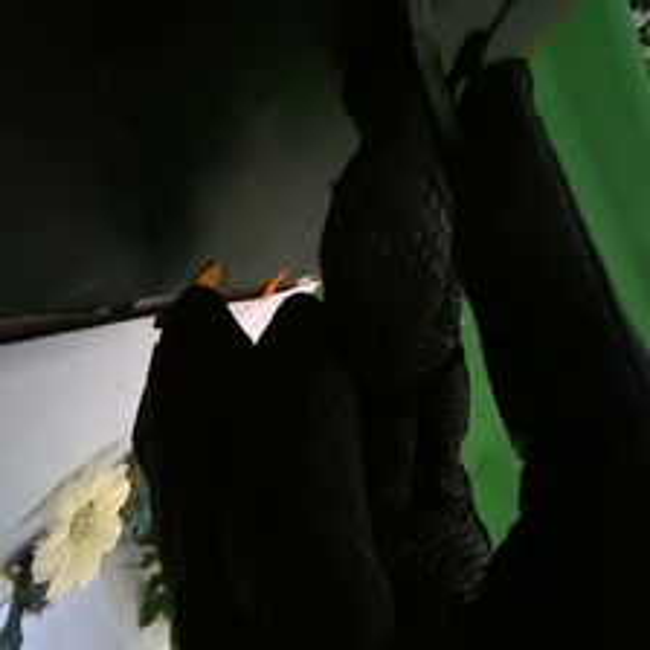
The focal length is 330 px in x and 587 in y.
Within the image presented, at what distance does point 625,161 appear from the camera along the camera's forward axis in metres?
1.111

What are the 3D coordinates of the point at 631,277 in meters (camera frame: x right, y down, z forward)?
(1.066, -0.090, 1.144)

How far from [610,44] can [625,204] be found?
30.7cm

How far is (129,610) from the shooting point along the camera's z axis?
2.575 m

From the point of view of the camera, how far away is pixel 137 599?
2620 mm

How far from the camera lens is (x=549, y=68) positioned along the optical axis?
116.8 cm

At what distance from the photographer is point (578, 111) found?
1.145 meters

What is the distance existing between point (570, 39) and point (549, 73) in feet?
0.261

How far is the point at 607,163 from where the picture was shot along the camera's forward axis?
112.9 cm

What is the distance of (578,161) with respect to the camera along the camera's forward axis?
1158 mm

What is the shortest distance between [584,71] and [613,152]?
186 millimetres

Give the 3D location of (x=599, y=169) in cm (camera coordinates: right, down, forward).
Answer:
(95.1, -30.2, 114.0)

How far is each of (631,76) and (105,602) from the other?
137.64 inches

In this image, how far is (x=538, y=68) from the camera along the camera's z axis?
1183mm

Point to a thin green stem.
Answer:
(433, 73)
